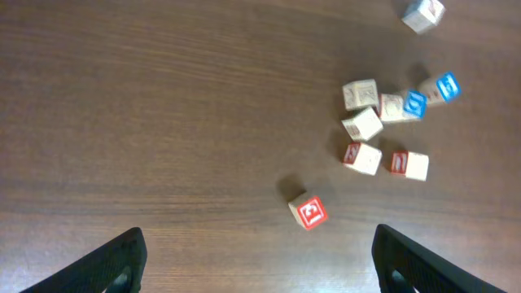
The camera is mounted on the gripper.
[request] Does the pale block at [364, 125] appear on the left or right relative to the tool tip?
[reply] right
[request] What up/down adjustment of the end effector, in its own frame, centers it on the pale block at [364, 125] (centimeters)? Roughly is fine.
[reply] 5 down
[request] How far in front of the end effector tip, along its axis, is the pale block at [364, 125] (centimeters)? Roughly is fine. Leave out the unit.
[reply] 23
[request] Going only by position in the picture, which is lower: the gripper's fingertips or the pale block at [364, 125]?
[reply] the gripper's fingertips
